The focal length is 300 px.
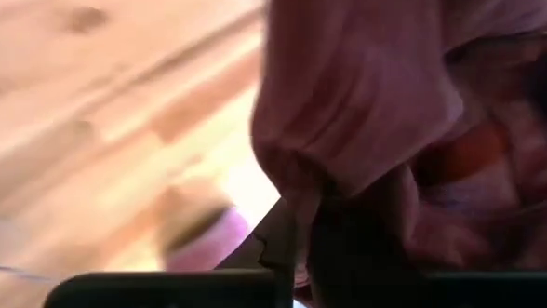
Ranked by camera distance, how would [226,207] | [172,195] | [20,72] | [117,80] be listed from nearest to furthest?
[20,72]
[117,80]
[172,195]
[226,207]

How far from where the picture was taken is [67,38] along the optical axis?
0.278 meters

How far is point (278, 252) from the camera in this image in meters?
0.065

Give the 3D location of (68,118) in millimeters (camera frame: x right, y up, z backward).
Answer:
(-202, 35, -294)

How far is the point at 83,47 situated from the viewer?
0.287 m

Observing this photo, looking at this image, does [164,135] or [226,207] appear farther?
[226,207]

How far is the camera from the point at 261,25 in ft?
1.349

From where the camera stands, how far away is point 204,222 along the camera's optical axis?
43.3 centimetres

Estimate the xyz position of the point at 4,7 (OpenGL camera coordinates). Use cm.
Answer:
(-22.1, 12.0, -24.6)

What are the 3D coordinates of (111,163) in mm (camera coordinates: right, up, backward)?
(-179, -10, -331)

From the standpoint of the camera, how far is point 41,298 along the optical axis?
0.319 m

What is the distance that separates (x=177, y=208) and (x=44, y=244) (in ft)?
0.472

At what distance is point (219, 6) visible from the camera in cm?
36.5

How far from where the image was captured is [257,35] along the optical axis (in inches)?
16.21

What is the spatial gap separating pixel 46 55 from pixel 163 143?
141 millimetres

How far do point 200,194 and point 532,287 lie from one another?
407 millimetres

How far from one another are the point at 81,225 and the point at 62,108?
0.128m

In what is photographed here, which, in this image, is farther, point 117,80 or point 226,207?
point 226,207

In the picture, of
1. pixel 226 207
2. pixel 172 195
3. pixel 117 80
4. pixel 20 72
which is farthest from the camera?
pixel 226 207

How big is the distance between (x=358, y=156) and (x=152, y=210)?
13.61 inches

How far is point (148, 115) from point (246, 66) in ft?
0.480

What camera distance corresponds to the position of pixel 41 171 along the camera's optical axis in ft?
0.955

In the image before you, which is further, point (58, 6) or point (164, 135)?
point (164, 135)
